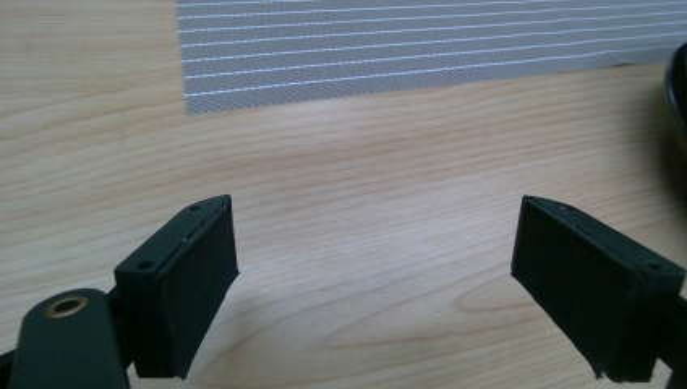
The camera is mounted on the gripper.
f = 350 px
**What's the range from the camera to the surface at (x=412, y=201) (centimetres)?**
15.5cm

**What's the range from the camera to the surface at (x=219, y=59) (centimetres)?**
18.3cm

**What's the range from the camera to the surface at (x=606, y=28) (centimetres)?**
25.5cm

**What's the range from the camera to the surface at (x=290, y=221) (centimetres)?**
14.2cm

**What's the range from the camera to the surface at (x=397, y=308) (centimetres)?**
13.0cm

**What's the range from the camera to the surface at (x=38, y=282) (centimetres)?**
11.9cm

